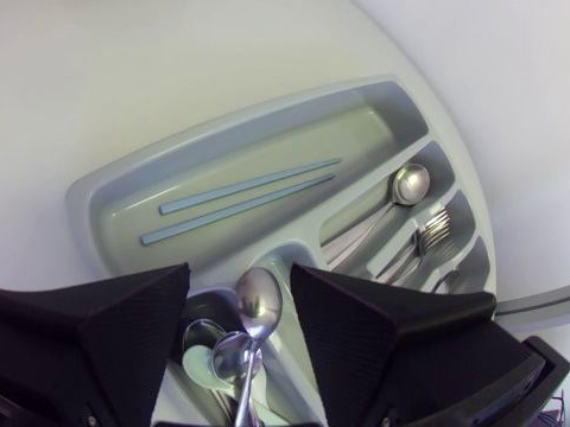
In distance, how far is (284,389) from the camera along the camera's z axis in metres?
0.16

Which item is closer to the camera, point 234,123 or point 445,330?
point 445,330

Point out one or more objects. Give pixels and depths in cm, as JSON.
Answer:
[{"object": "single silver spoon", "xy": [410, 184], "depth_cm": 28.1}, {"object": "pale grey plastic drawer tray", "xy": [112, 203], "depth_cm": 15.0}]

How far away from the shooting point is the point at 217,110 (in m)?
0.22

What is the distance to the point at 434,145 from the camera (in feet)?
0.91

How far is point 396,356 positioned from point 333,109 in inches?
9.68

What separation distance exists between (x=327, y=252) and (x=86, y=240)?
177mm

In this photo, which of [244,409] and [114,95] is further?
[114,95]

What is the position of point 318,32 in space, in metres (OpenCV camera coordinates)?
(0.063, -0.274, 0.346)

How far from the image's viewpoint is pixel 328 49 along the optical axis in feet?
1.11

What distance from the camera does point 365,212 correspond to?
0.26 m

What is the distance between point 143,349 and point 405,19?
0.69 meters

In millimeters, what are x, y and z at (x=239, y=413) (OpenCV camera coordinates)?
(-24, 135, 143)

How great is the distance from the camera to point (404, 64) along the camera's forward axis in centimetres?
45.3

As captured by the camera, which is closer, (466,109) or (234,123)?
(234,123)

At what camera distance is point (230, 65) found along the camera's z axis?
0.24 meters

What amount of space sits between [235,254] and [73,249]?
11.2 cm

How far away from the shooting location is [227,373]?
13.7 centimetres
